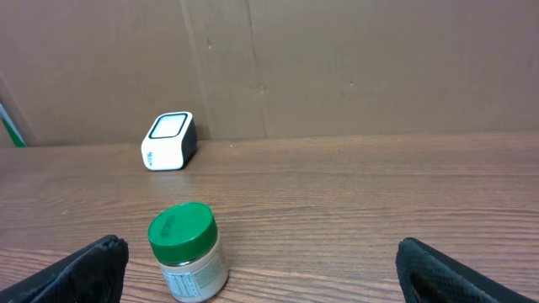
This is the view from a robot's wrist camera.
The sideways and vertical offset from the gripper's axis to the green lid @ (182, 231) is 3.3 inches left and 4.3 inches down.
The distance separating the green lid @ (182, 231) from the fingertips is 7.6 inches.
